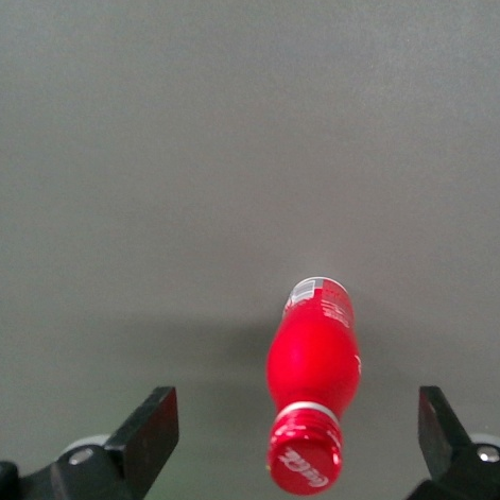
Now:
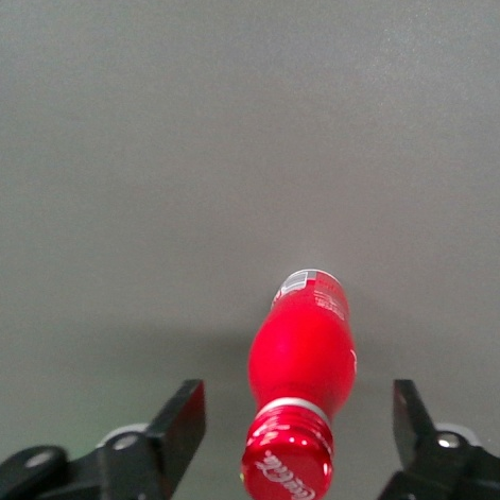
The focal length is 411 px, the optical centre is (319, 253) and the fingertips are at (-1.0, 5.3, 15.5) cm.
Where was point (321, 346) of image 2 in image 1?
[328, 355]
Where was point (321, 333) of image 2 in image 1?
[328, 342]
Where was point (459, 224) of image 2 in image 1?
[453, 231]
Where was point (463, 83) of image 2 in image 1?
[453, 101]
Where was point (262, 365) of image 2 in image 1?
[279, 372]
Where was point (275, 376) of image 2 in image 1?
[291, 382]
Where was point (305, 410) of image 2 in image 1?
[317, 412]
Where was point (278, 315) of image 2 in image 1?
[290, 325]
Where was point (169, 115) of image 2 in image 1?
[176, 131]
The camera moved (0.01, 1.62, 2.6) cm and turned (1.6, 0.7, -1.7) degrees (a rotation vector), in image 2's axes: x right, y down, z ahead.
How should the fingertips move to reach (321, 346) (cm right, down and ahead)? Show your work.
Match in image 1: (328, 355)
Lens distortion: small
Without the rotation = (328, 355) rotated by (-1.6, -0.7, 1.7) degrees = (320, 367)
Disparity in y = 367 - 346 = 21 px
Pixels from centre = 367 - 253 = 114 px
Depth = (focal length * move down - pixels from centre * move ahead) / disparity = (411 * 1.62 - 114 * 2.6) / 21 = (665.82 - 296.4) / 21 = 369.42 / 21 = 17.6 cm
Right of the camera = (x - centre x) * depth / focal length = (321 - 319) * 17.6 / 411 = 0.1 cm
Down from the camera = (y - centre y) * depth / focal length = (346 - 253) * 17.6 / 411 = 4.0 cm
From the fingertips = (right, down, depth) - fingertips = (0.1, 4.0, 17.6) - (-1.0, 5.3, 15.5) = (1.1, -1.3, 2.1) cm
If I closed now, would that point be between the fingertips? no
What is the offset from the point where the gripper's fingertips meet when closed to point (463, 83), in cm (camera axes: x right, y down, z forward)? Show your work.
Match in image 1: (453, 101)
Lens distortion: small
Without the rotation = (453, 101) rotated by (-1.6, -0.7, 1.7) degrees = (450, 118)
Disparity in y = 118 - 83 = 35 px
Pixels from centre = 118 - 253 = -135 px
Depth = (focal length * move down - pixels from centre * move ahead) / disparity = (411 * 1.62 - (-135) * 2.6) / 35 = (665.82 - (-351)) / 35 = 1016.82 / 35 = 29.1 cm
Right of the camera ≈ 10.3 cm
Down from the camera ≈ -12.2 cm
From the fingertips = (right, down, depth) - fingertips = (10.3, -12.2, 29.1) - (-1.0, 5.3, 15.5) = (11.3, -17.5, 13.6) cm
If I closed now, would that point be between the fingertips? no
